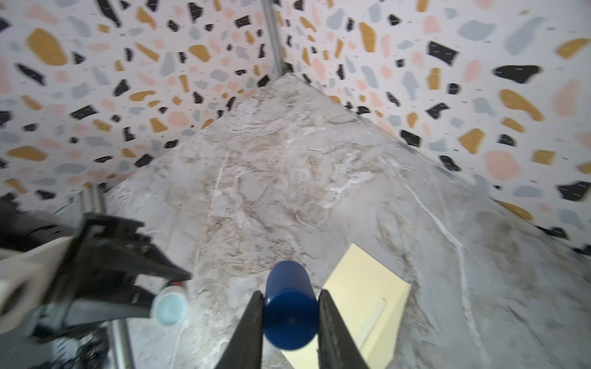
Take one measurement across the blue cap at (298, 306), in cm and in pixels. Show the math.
Physical size ≈ 2.2 cm
Endpoints: (264, 303), (318, 308)
Apparent size = √((318 - 264)² + (308 - 303)²) = 54 px
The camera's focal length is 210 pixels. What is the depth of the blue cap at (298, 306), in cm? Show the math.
Distance from the camera = focal length · physical size / apparent size = 210 · 2.2 / 54 = 8.6 cm
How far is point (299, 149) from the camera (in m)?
0.571
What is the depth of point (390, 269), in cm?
38.4
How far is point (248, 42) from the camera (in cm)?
68.8
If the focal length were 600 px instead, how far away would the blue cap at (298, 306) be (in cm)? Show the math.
Distance from the camera = focal length · physical size / apparent size = 600 · 2.2 / 54 = 24.4 cm
